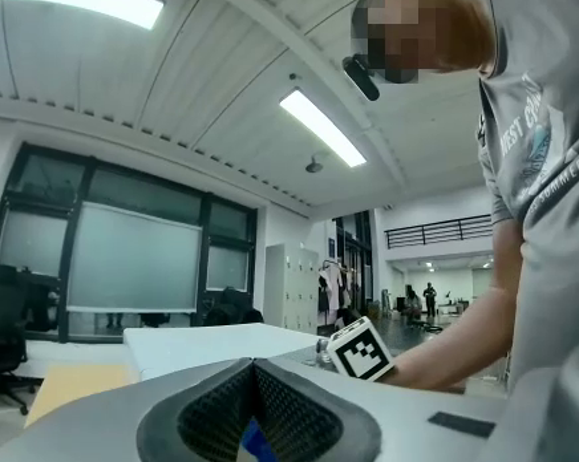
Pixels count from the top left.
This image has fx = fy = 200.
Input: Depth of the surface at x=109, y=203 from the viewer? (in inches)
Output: 76.8 inches
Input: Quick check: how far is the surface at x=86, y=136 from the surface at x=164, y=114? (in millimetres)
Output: 936 millimetres
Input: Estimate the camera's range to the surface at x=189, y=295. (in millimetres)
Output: 2485 millimetres
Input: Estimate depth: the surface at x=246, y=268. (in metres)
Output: 3.302 metres
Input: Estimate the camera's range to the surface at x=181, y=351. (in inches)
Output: 11.4 inches
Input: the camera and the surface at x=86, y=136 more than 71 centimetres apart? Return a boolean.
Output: True
